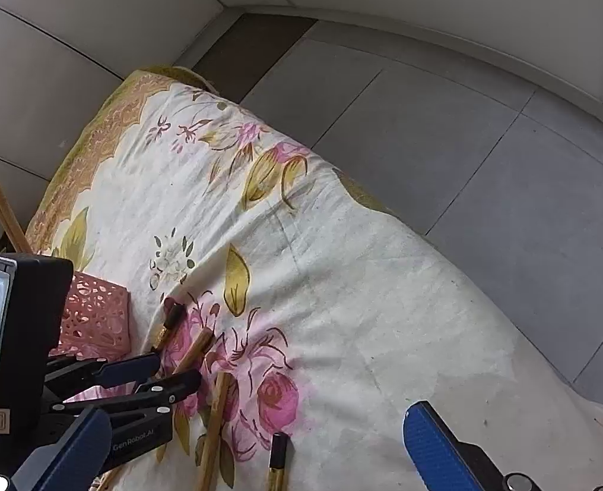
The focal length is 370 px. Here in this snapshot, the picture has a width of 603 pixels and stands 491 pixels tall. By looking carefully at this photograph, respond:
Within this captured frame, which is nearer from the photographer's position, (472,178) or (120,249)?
(120,249)

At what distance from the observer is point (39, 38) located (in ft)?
2.37

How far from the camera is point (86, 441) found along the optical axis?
79 mm

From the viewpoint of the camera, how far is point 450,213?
20.44 inches

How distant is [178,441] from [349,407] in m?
0.14

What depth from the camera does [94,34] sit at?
82.8 cm

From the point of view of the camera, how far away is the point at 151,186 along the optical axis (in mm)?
370

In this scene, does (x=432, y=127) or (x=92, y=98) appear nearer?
(x=432, y=127)

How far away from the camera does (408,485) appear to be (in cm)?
14.4

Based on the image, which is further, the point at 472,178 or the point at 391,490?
the point at 472,178

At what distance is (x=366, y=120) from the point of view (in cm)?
66.3

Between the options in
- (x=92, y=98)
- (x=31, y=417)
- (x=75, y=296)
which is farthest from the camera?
(x=92, y=98)

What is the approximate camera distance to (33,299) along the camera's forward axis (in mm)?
121

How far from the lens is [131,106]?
478 mm

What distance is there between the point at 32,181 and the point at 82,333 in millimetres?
996

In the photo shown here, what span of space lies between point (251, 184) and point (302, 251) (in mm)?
79

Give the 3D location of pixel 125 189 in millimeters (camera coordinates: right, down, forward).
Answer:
(-207, -73, 400)

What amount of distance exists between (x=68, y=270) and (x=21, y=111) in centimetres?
106.7

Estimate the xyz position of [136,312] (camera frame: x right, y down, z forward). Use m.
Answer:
(-0.150, 0.059, 0.306)

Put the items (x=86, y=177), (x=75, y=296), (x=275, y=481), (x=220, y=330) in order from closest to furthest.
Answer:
(x=275, y=481) < (x=220, y=330) < (x=75, y=296) < (x=86, y=177)

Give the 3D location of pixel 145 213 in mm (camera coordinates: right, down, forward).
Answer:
(-161, -38, 358)

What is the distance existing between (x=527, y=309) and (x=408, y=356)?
0.35 m

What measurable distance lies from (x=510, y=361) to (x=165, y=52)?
4.013 ft
